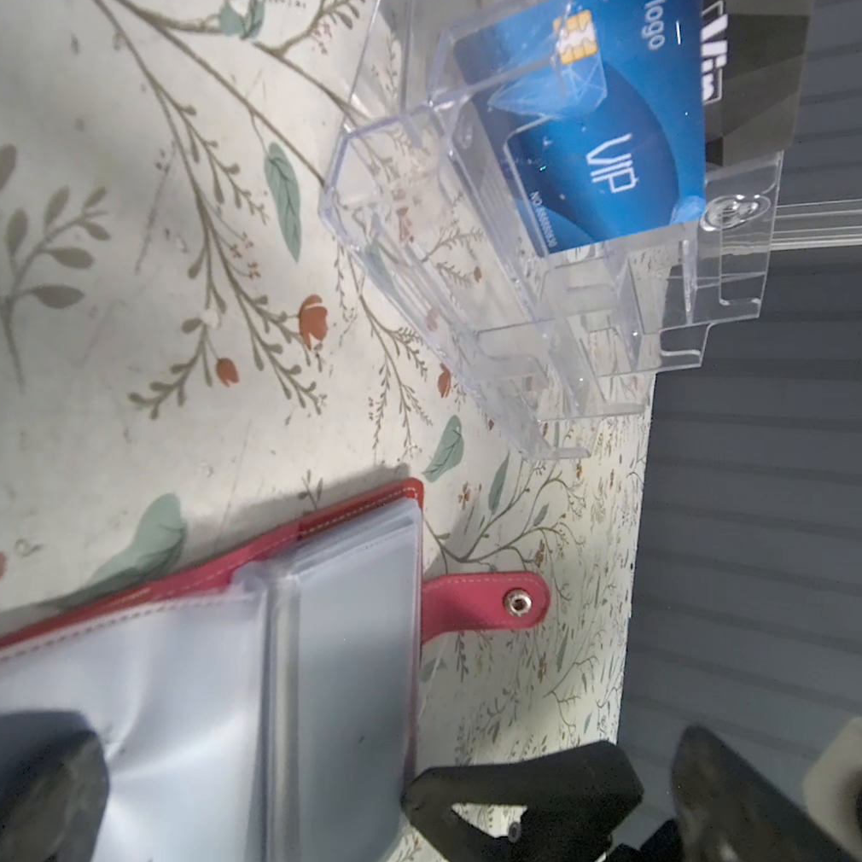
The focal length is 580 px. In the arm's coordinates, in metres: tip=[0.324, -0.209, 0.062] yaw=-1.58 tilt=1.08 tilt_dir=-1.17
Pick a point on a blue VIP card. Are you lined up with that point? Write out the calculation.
Blue VIP card: pixel (592, 125)
Spot straight below the gripper: (211, 689)
Offset right in the image ≈ 0.092 m
Offset up in the image ≈ 0.121 m
Image right, in the arm's axes = (cos(yaw), sin(yaw)) = (cos(-1.58), sin(-1.58)) = (-0.009, -1.000)
Image up, in the arm's axes = (-sin(yaw), cos(yaw)) = (1.000, -0.009)
Move = offset right × image right + offset up × image up = 0.092 × (-0.009, -1.000) + 0.121 × (1.000, -0.009) = (0.120, -0.093) m
New position = tip + move = (0.324, -0.209) + (0.120, -0.093) = (0.444, -0.302) m
Distance to move = √(0.120² + (-0.093)²) = 0.152 m
Lined up (within 0.02 m)? 0.152 ≥ 0.02, so no
